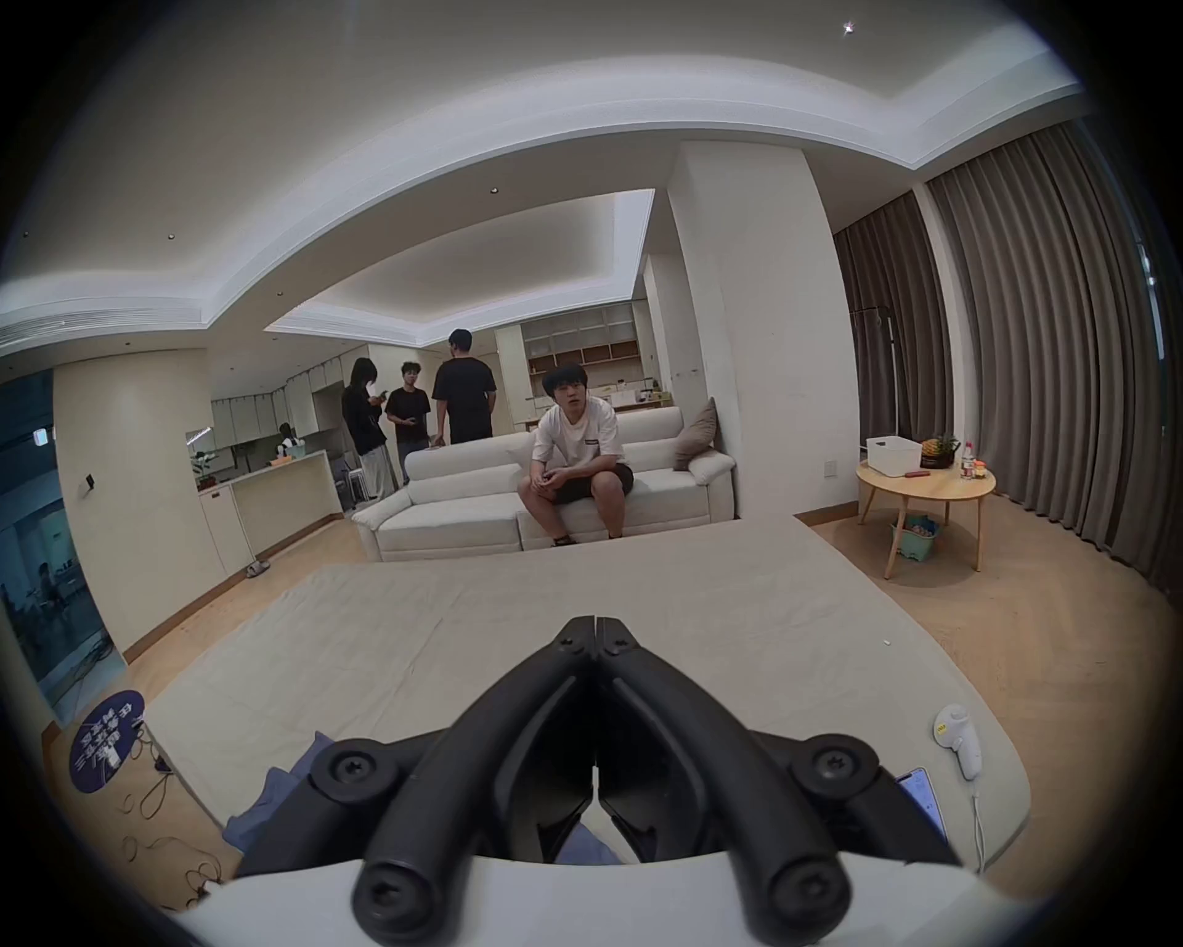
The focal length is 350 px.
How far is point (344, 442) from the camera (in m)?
5.340
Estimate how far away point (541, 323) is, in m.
5.667
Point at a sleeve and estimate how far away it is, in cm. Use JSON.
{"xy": [610, 432], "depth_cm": 181.8}
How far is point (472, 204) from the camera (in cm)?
178.9
